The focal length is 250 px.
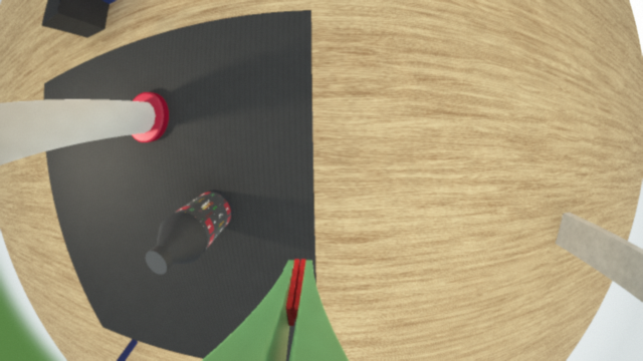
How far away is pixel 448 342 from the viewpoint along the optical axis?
1.515 metres

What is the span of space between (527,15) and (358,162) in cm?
156.7

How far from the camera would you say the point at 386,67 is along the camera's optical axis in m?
1.088

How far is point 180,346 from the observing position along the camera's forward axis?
49.6cm

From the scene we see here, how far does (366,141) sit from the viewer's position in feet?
3.834

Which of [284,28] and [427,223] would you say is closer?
[284,28]

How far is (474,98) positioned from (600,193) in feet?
6.139

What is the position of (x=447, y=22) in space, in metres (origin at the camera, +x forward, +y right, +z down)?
(1.025, 0.671, -0.843)

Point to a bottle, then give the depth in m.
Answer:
[190, 231], 0.268 m

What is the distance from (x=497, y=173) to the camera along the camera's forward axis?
1213 millimetres

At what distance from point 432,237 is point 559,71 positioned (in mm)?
1517

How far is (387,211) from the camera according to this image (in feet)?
4.095

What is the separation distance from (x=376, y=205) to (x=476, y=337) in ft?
5.289

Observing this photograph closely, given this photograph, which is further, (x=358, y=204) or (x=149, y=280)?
(x=358, y=204)

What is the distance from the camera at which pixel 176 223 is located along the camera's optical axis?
0.264 meters

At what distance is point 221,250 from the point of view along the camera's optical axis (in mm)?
425

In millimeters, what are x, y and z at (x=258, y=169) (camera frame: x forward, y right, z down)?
(393, -101, -17)

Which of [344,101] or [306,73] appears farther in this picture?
[344,101]
